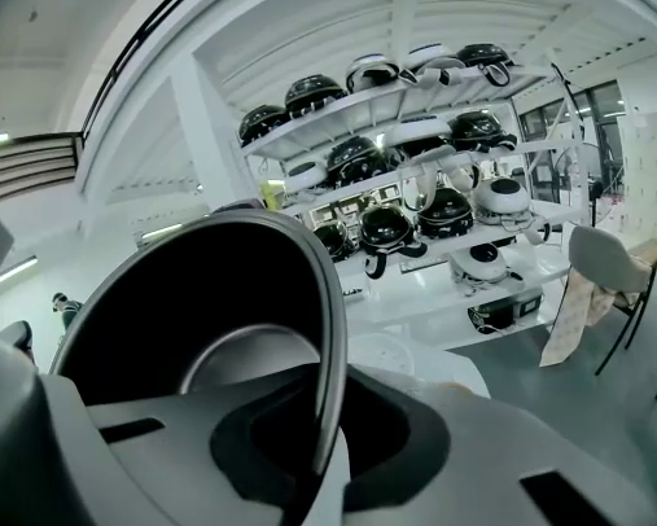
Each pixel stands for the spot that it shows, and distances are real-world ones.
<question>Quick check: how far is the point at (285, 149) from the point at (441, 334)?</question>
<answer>roughly 187.8 cm</answer>
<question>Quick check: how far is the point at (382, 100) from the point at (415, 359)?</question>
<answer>roughly 125.5 cm</answer>
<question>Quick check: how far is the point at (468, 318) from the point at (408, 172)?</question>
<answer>roughly 138.0 cm</answer>
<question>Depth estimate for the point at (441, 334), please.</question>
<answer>roughly 143.5 cm</answer>
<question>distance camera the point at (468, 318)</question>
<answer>roughly 145.8 cm</answer>
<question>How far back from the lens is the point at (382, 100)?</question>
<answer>roughly 90.3 cm</answer>
